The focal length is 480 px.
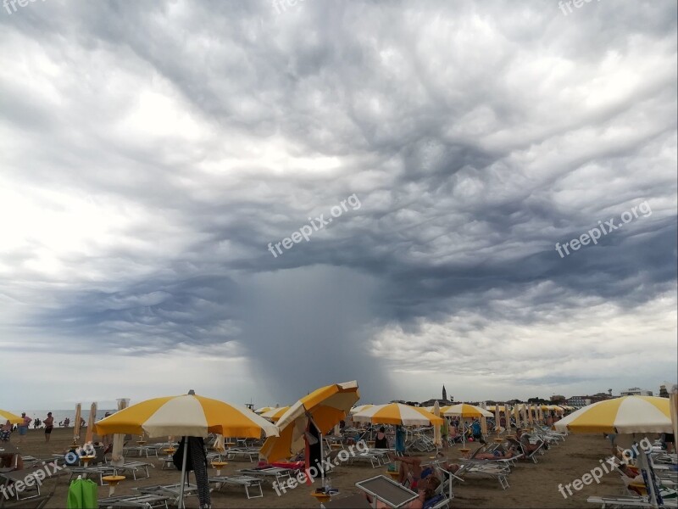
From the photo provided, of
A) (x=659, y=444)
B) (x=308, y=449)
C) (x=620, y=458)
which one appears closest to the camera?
(x=308, y=449)

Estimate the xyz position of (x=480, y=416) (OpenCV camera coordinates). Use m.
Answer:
(7.05, 8.02, 23.94)

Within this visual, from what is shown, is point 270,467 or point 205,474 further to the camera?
point 270,467

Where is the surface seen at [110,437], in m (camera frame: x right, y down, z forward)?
(-10.43, 8.34, 22.02)

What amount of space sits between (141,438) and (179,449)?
22.6m

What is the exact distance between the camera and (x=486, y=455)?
15.0 m

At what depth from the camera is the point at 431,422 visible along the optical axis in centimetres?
1440

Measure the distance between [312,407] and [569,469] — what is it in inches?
466

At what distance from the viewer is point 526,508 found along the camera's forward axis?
33.5 ft

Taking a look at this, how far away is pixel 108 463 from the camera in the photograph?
50.4 feet

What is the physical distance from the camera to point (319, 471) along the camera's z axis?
9.75 meters

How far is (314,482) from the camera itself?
13883mm

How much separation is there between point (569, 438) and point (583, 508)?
1103 inches

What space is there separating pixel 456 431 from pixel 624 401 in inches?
1171

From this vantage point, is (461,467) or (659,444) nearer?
(461,467)

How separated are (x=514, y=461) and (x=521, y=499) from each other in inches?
317

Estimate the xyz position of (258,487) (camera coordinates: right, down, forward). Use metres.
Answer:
(-2.04, 5.91, 12.25)

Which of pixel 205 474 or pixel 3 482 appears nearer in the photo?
pixel 205 474

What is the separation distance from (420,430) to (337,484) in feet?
79.7

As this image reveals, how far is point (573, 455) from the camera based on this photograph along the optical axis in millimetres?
21016

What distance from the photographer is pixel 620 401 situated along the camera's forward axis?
8.85 m

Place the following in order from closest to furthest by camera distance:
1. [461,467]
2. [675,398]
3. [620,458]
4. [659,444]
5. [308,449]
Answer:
[675,398]
[308,449]
[461,467]
[620,458]
[659,444]

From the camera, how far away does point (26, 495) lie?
11.5m
